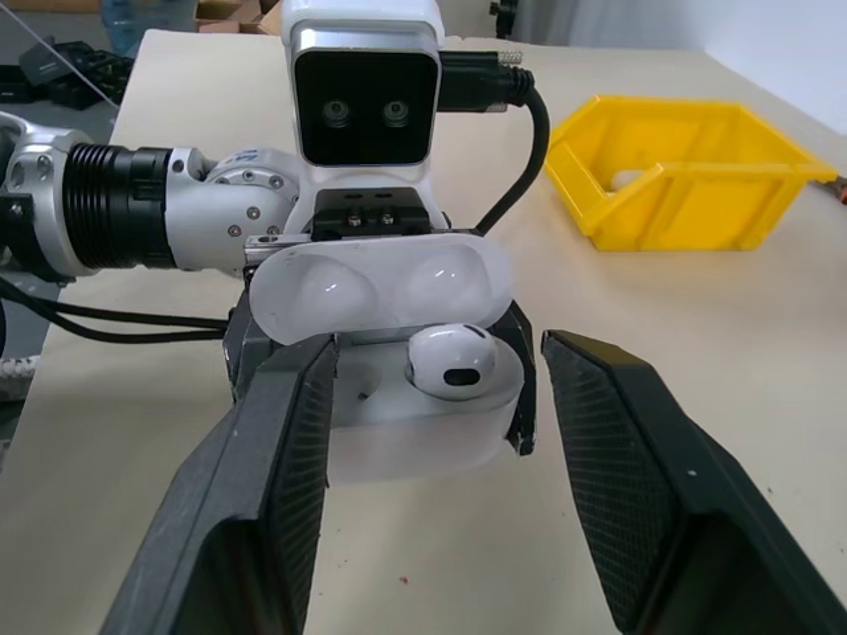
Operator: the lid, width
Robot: 1.9cm
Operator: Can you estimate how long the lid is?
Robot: 5.4cm
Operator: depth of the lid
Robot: 11.0cm
